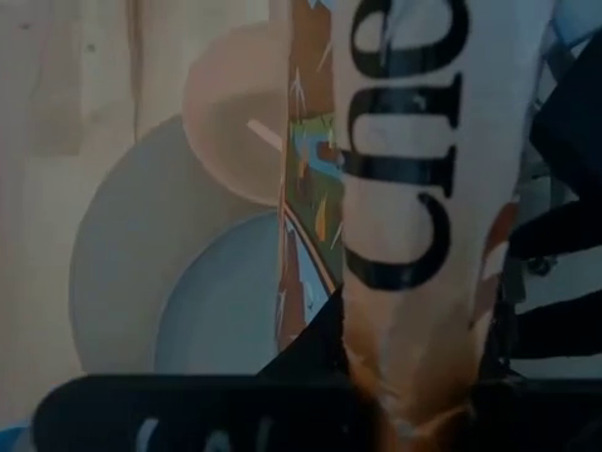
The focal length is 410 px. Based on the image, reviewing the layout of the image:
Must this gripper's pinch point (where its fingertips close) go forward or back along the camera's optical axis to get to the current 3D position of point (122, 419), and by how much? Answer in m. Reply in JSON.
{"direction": "back", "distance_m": 0.073}

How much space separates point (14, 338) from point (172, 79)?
10.71 inches

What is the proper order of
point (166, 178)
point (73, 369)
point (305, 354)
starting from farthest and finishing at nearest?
point (166, 178) > point (73, 369) > point (305, 354)

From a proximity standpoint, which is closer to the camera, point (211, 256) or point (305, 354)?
point (305, 354)

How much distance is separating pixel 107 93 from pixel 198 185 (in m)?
0.125

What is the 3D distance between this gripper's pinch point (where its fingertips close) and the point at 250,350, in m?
0.288

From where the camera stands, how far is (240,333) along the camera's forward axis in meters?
0.376

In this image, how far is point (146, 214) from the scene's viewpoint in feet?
1.274

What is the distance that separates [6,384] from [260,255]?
0.746 feet

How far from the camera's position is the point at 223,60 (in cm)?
38.4

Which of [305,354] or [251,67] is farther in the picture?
[251,67]

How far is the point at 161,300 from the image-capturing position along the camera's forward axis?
1.228 ft

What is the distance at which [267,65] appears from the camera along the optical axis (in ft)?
1.369

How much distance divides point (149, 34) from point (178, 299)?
0.888ft

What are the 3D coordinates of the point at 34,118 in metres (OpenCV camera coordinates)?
(-0.244, -0.098, 0.389)

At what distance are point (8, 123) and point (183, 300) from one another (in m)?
0.226

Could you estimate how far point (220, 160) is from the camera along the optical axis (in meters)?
0.364

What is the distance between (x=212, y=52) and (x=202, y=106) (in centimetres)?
4.8

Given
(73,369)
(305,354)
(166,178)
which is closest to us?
(305,354)

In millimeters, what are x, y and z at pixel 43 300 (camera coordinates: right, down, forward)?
(-218, 63, 358)

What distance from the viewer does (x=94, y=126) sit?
39.8 cm

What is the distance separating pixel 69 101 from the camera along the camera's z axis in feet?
1.307

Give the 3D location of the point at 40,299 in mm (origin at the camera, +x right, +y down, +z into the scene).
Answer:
(-220, 62, 358)

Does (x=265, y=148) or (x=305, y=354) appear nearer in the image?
(x=305, y=354)

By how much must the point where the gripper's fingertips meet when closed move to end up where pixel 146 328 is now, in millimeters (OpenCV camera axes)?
(-154, 70, 259)

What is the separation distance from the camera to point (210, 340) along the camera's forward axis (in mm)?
369

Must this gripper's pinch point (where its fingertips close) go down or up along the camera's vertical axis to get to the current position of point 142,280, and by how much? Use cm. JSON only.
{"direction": "down", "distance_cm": 2.9}
